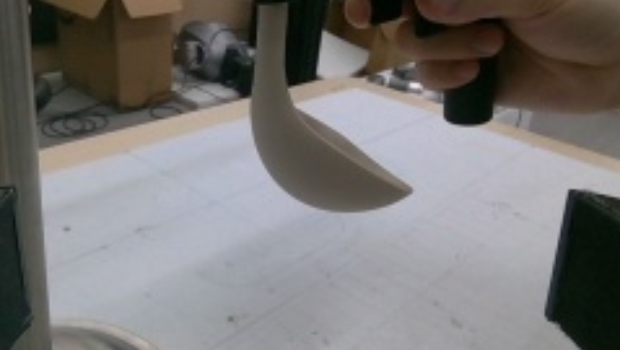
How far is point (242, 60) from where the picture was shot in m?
2.631

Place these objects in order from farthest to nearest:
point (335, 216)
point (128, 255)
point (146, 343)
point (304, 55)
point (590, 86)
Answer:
1. point (304, 55)
2. point (335, 216)
3. point (128, 255)
4. point (146, 343)
5. point (590, 86)

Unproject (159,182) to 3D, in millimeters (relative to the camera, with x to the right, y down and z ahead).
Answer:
(-137, 7, 497)

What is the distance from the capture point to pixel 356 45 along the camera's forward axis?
3.083 m

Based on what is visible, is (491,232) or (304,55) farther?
(304,55)

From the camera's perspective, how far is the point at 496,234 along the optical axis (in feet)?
1.653

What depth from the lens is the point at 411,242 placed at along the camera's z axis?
18.48 inches

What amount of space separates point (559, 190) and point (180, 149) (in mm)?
388

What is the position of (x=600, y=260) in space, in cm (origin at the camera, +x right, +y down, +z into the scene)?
(4.1, 1.2, 8.7)

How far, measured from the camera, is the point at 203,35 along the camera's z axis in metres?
2.703

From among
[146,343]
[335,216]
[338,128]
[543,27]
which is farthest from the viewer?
[338,128]

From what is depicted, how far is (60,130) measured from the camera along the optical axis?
2.053m

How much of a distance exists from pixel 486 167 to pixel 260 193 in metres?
0.269

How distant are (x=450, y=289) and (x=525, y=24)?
221 millimetres

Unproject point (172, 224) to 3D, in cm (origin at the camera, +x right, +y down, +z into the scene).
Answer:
(-11.0, 3.9, 43.7)

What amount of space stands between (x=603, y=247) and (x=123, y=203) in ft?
1.366

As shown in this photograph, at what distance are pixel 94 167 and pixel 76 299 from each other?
0.640 ft

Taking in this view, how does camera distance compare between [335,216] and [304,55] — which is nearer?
[335,216]

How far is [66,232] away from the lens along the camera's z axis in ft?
1.326

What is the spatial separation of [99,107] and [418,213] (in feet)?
6.855

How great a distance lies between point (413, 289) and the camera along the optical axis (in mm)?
410

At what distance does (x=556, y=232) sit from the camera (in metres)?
0.524

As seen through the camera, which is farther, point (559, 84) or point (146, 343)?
point (146, 343)
